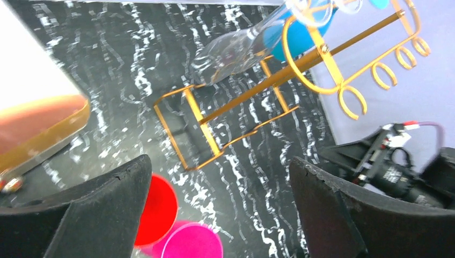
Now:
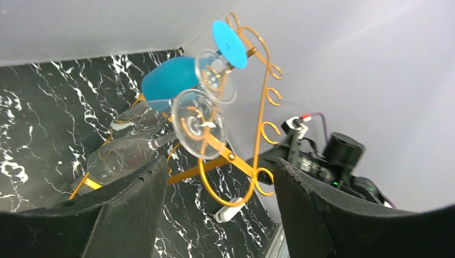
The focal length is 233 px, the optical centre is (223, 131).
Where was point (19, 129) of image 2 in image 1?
[151, 53]
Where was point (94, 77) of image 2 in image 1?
[209, 22]
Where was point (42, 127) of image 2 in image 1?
[166, 55]
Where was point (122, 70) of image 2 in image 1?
[232, 19]
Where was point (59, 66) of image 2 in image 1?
[184, 8]
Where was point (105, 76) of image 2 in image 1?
[218, 22]
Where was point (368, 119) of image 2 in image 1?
out of view
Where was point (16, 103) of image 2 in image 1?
[150, 33]
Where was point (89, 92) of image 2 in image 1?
[202, 33]
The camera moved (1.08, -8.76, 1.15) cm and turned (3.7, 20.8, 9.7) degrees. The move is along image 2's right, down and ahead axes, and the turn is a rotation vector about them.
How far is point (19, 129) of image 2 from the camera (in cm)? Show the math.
In image 1: (151, 53)
Lens distortion: small
Corrected for the turn = (151, 53) rotated by (-3.7, -20.8, -9.7) degrees = (30, 78)
Disparity in y = 78 - 129 = -51 px
Pixels from centre = 78 - 131 = -53 px
Depth = (focal length × move down - pixels from centre × move ahead) / disparity = (233 × (-8.76) - (-53) × 1.15) / (-51) = (-2041.08 - (-60.95)) / (-51) = -1980.13 / (-51) = 38.8 cm
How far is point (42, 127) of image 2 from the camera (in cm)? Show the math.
In image 1: (166, 55)
Lens distortion: small
Corrected for the turn = (166, 55) rotated by (-3.7, -20.8, -9.7) degrees = (51, 79)
Disparity in y = 79 - 127 = -48 px
Pixels from centre = 79 - 131 = -52 px
Depth = (focal length × move down - pixels from centre × move ahead) / disparity = (233 × (-8.76) - (-52) × 1.15) / (-48) = (-2041.08 - (-59.8)) / (-48) = -1981.28 / (-48) = 41.3 cm
